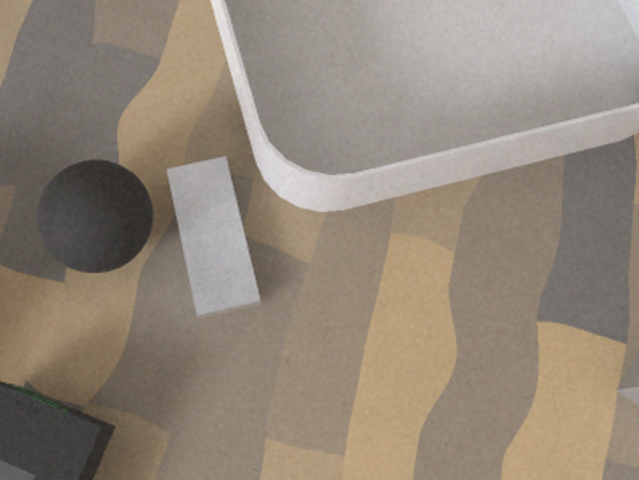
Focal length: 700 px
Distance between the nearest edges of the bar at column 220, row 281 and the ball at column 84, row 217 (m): 0.011
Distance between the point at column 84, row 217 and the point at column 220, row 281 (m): 0.060
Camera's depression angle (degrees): 74
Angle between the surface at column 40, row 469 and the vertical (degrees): 90
